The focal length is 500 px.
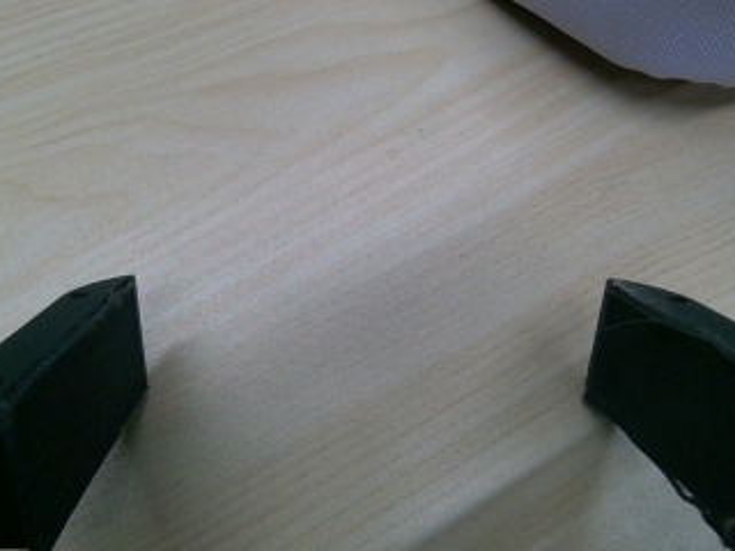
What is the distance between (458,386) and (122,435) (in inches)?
2.68

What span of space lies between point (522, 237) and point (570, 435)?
0.147ft

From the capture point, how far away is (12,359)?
0.059 meters

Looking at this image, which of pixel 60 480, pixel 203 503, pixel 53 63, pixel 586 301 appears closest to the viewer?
pixel 60 480

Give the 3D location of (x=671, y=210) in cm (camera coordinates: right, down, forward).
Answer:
(7.3, -1.6, 12.7)

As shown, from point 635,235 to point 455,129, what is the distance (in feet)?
0.165

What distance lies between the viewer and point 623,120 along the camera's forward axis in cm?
13.9

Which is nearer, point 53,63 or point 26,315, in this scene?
point 26,315

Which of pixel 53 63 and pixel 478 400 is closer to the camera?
pixel 478 400

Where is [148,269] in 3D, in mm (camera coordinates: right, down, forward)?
(-50, -1, 110)

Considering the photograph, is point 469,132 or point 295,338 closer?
point 295,338

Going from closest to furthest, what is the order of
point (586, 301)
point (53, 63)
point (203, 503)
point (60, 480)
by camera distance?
point (60, 480)
point (203, 503)
point (586, 301)
point (53, 63)

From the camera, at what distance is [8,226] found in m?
0.112

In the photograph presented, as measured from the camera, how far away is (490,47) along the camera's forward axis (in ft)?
0.488

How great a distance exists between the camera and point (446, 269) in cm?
11.6

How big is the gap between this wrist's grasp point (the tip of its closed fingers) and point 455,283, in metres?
0.021

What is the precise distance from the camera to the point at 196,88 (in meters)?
0.135

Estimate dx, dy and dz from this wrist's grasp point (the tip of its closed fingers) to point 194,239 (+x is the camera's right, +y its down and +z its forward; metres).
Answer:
(-0.040, -0.016, 0.000)

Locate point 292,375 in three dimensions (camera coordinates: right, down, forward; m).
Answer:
(-0.016, 0.021, 0.102)

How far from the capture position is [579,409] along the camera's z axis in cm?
10.4

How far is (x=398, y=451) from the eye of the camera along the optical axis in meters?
0.098

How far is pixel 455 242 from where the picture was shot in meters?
0.119

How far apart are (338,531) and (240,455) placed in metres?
0.023

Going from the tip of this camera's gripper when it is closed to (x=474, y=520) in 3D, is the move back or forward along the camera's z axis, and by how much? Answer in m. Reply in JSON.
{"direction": "back", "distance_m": 0.020}

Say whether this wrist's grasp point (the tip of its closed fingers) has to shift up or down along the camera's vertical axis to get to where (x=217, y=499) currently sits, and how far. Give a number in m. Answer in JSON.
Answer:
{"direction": "down", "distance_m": 0.034}

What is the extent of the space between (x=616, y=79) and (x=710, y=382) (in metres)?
0.106

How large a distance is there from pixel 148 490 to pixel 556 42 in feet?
0.519
